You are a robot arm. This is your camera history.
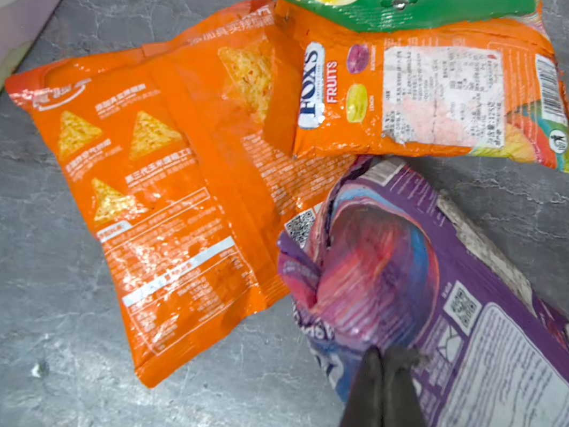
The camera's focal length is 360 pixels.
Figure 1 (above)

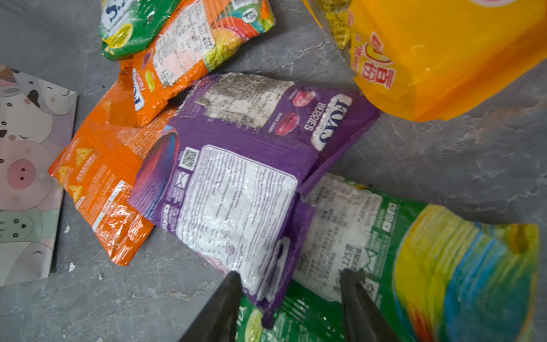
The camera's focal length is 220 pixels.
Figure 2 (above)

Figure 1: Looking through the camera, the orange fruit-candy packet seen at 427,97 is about 15.8cm away.
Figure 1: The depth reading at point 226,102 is 18.3cm.
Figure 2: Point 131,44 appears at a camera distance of 20.4cm.
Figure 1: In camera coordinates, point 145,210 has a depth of 17.4cm.
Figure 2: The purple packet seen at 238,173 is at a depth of 12.2cm.
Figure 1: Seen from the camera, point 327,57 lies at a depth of 17.6cm.
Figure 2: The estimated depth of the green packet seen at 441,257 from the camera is 9.2cm.
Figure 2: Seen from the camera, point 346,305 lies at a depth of 8.5cm.
